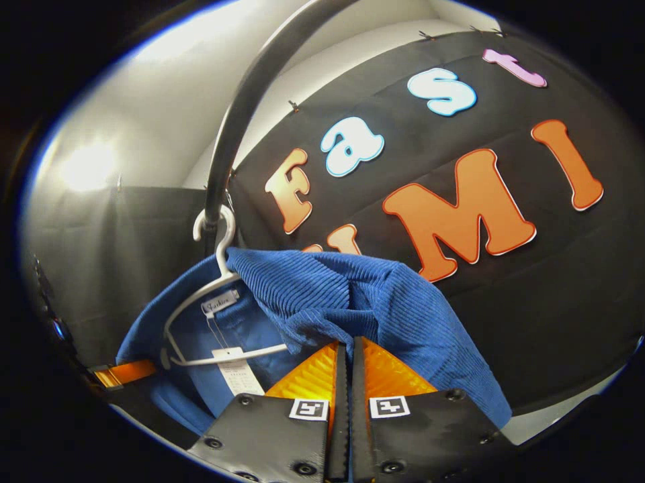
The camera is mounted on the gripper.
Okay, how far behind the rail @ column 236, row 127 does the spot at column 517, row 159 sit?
24.8 centimetres
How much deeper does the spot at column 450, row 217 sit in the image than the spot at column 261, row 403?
46.9 centimetres
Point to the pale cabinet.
This image doesn't seem to have a pale cabinet in it.
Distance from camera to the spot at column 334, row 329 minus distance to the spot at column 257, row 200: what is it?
-88.1 centimetres
